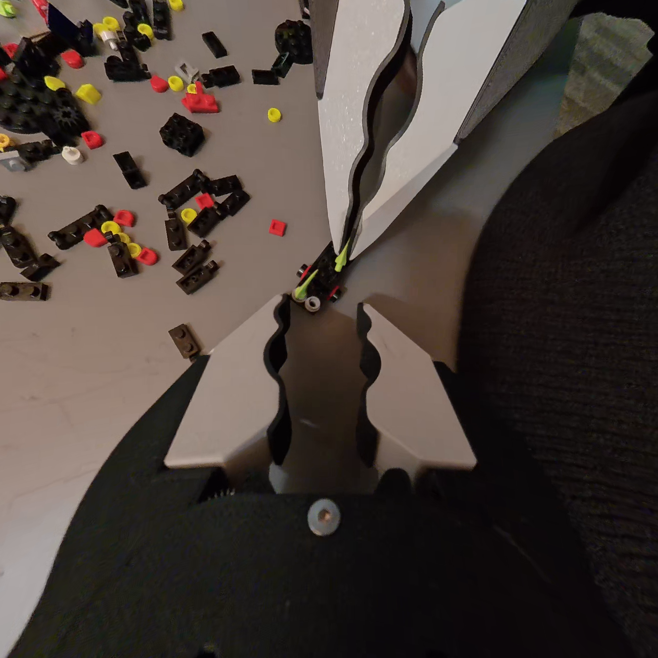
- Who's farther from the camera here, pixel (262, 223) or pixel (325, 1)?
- Looks like pixel (262, 223).
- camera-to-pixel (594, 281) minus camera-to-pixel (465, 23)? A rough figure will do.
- About 0.04 m.
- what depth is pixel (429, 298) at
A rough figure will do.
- Its depth is about 0.17 m.
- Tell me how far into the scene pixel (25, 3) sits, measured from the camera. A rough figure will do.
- Roughly 0.16 m from the viewpoint.
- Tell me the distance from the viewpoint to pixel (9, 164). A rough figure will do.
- 0.14 m from the camera.
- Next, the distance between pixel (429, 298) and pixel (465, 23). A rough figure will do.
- Just about 0.12 m.
